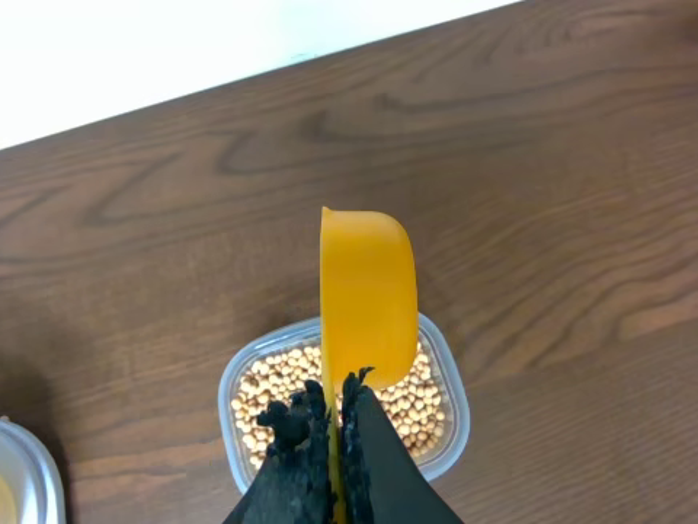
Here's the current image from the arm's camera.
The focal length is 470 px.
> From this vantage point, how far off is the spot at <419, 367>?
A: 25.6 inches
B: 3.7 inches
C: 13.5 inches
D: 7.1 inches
C
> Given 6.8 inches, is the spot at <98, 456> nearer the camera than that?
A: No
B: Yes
A
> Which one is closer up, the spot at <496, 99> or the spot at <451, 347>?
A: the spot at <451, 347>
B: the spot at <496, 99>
A
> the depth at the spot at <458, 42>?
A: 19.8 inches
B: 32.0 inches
A
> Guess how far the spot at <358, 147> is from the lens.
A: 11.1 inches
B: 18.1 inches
B
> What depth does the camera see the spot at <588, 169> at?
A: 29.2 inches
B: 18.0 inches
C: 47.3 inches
B
